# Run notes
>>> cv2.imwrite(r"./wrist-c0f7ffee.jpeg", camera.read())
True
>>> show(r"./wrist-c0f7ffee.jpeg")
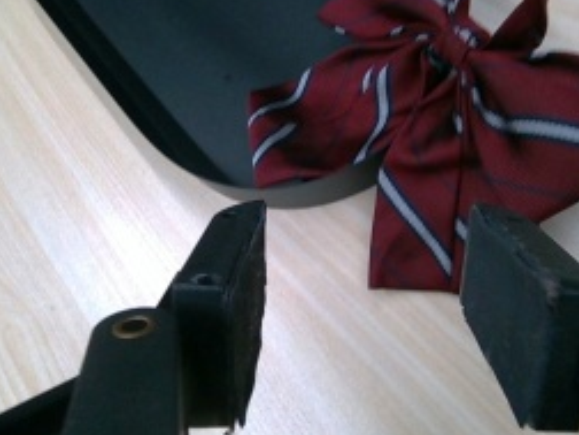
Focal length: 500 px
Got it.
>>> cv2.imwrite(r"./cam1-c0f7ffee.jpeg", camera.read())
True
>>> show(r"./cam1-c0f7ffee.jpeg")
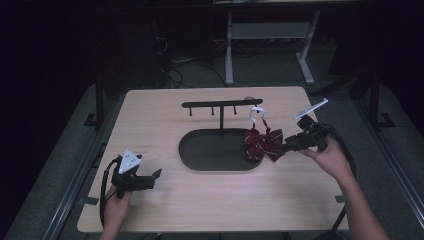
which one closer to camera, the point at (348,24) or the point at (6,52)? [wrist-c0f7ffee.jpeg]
the point at (348,24)

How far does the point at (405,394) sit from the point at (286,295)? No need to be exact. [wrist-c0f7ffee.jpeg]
6 cm

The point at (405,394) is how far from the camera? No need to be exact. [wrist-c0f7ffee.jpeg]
19 cm

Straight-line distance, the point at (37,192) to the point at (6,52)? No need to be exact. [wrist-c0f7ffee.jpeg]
10 cm

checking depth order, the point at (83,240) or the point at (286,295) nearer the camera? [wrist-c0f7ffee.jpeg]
the point at (286,295)

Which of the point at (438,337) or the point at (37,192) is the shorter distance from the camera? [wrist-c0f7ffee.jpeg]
the point at (438,337)

